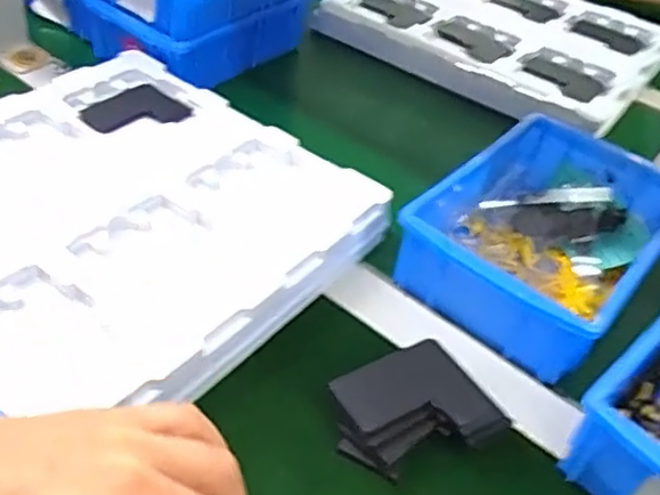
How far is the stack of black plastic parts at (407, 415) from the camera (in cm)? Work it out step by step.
Edges: (339, 451), (485, 393)
Physical size ≈ 8.7 cm
Size in pixels = √((485 - 339)² + (451 - 393)²) = 157 px
Focal length ≈ 700 px
Distance from the camera = focal length × physical size / size in pixels = 700 × 8.7 / 157 = 38.8 cm
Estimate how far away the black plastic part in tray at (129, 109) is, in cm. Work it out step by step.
Edges: (79, 119), (184, 103)
Physical size ≈ 8.6 cm
Size in pixels = √((184 - 79)² + (119 - 103)²) = 106 px
Distance from the camera = focal length × physical size / size in pixels = 700 × 8.6 / 106 = 56.8 cm
